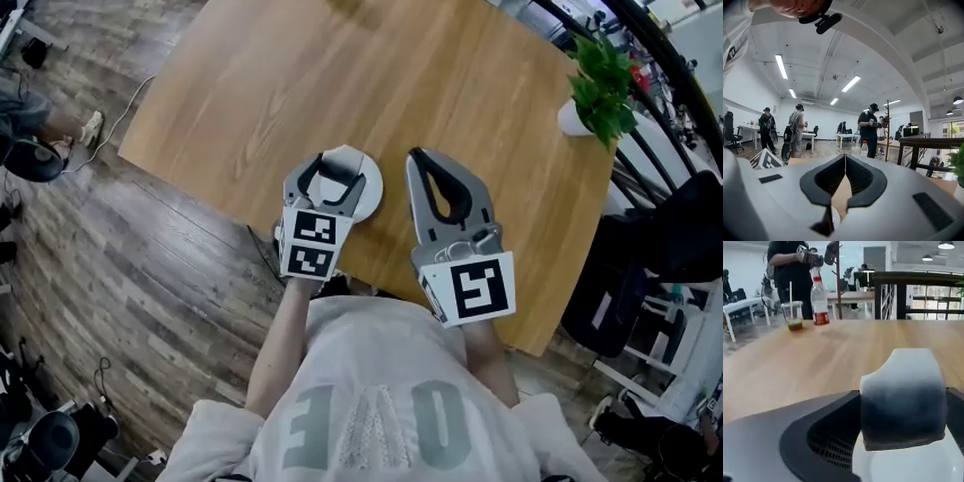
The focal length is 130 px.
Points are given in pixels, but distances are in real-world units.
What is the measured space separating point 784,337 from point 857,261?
5167mm

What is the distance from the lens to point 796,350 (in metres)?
0.47

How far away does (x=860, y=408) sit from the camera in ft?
0.33

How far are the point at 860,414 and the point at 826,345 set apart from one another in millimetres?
388

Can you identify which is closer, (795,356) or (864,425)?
(864,425)

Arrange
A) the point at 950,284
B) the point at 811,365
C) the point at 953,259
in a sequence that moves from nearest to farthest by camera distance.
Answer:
the point at 811,365 → the point at 950,284 → the point at 953,259

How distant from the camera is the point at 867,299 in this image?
1468 mm

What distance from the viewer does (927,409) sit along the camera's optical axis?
81mm

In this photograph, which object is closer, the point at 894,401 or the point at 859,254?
the point at 894,401

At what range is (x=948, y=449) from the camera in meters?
0.13

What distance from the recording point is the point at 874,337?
1.534 ft

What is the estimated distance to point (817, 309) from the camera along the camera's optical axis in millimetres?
512

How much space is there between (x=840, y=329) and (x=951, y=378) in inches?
18.35

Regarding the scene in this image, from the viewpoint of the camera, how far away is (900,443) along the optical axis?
0.09m

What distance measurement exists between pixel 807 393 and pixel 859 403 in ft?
0.70

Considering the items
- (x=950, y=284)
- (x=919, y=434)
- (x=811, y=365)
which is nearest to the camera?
(x=919, y=434)

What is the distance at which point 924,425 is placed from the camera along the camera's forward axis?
0.08 metres

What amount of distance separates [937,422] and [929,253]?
7.80 meters

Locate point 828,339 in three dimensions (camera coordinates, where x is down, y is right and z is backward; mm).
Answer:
(-77, -54, -509)

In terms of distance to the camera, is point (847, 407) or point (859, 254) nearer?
point (847, 407)

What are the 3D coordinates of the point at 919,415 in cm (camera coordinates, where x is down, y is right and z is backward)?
(4.0, 4.8, -8.2)

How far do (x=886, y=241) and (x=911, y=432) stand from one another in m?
5.60

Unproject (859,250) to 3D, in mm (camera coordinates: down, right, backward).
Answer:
(-4042, 264, -4038)
